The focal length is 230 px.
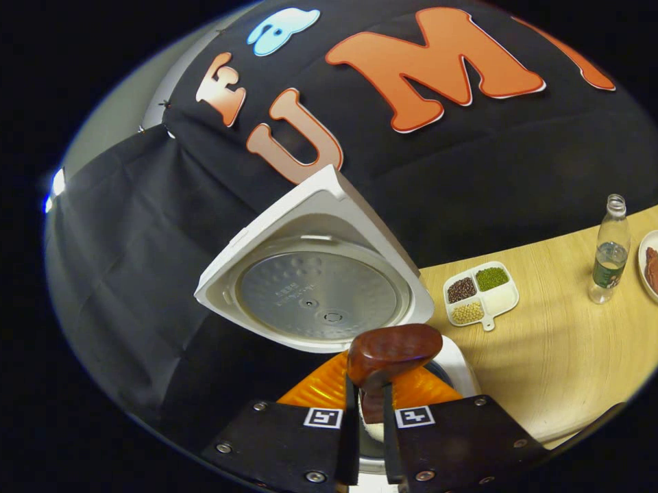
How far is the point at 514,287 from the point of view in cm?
31.6

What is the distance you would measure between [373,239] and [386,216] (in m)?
0.457

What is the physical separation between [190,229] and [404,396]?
30.55 inches

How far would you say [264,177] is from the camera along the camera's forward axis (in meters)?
0.672

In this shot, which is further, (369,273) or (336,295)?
(336,295)

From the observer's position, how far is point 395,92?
31.8 cm

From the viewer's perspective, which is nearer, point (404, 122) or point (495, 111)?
point (495, 111)

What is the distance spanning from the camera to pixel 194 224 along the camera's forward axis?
2.165 ft

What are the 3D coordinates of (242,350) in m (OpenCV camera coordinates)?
(-0.302, 0.381, 0.614)

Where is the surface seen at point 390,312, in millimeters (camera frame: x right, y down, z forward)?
(62, 79, 214)

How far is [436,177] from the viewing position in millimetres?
417

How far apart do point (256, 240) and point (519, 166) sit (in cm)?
47.9

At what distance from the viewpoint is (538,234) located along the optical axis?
0.351 meters

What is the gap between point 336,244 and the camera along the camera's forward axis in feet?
0.517

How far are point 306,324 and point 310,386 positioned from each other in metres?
0.163

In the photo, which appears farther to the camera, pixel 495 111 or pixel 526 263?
pixel 526 263

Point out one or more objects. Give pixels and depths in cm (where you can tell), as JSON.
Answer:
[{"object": "table", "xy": [563, 356]}, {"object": "bottle", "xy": [609, 249]}, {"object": "wooden spoon", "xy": [394, 350]}, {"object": "rice cooker", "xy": [456, 356]}, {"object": "divided dish", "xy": [480, 294], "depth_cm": 37.0}]

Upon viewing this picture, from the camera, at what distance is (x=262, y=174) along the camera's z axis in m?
0.668
